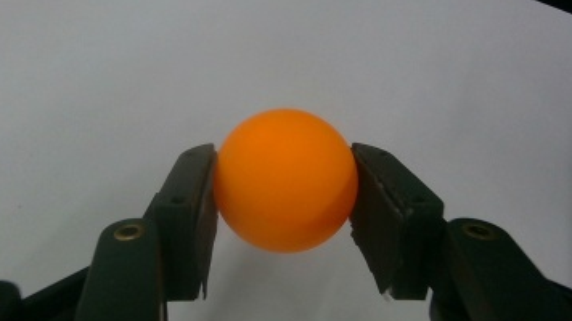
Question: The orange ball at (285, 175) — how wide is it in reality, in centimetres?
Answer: Close to 3.4 cm.

